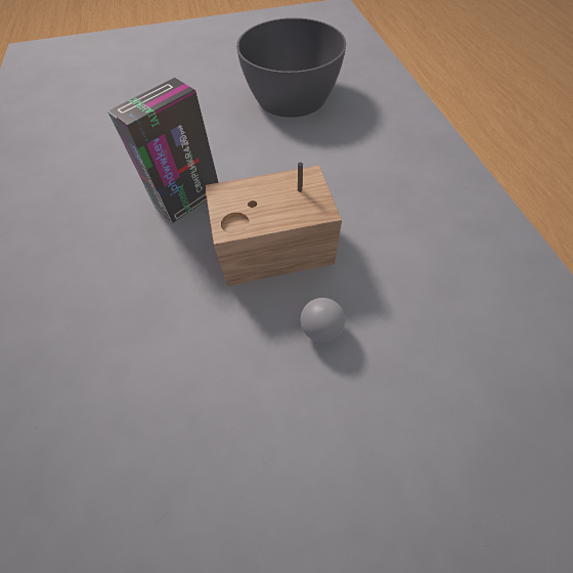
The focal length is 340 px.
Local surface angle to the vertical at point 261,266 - 0°
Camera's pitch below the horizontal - 59°
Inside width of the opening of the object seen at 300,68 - 140 millimeters
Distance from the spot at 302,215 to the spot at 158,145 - 151 millimeters
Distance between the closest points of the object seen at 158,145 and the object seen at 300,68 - 135 millimeters
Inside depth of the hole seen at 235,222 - 5 millimeters
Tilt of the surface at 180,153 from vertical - 0°
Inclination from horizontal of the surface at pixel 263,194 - 0°
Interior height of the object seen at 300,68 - 67 millimeters
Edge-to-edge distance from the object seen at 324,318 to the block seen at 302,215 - 48 millimeters
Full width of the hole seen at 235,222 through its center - 25 millimeters
